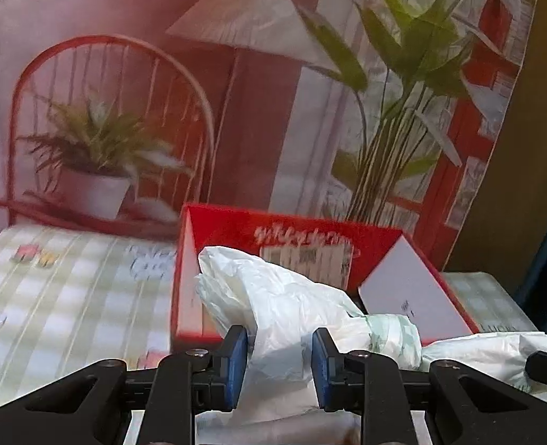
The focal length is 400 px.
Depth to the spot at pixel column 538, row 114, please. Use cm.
64.5

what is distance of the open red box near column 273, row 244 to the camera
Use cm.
51.7

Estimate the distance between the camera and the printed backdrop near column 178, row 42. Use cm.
57.8

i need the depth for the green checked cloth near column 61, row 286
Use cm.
47.4

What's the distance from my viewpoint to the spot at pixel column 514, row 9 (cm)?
53.7

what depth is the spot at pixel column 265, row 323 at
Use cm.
13.7

